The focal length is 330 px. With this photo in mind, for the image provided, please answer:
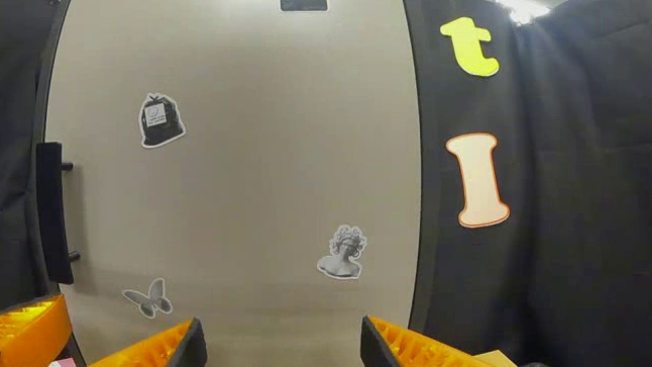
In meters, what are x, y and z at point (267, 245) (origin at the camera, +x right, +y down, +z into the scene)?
(-0.046, 0.056, 0.251)

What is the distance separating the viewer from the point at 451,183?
0.96 metres

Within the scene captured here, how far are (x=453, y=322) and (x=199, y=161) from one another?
996 mm

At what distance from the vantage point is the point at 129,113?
23.3 centimetres

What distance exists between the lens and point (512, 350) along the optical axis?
703 mm

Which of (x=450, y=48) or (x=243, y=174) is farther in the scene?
(x=450, y=48)

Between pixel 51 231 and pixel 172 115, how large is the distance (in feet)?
0.53

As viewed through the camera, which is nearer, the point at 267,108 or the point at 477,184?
the point at 267,108

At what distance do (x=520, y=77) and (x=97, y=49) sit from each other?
42.17 inches

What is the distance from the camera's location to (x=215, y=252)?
9.69 inches

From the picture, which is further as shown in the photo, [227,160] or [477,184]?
[477,184]

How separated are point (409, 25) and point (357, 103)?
106mm

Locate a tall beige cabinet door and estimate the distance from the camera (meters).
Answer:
[238, 191], 0.247 meters

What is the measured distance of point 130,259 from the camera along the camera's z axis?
23.7 cm

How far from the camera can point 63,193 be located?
0.23m

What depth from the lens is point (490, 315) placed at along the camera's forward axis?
81.4 centimetres

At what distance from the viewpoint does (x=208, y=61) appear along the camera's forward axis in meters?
0.24

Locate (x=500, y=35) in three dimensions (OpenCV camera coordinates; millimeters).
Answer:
(642, -576, 911)
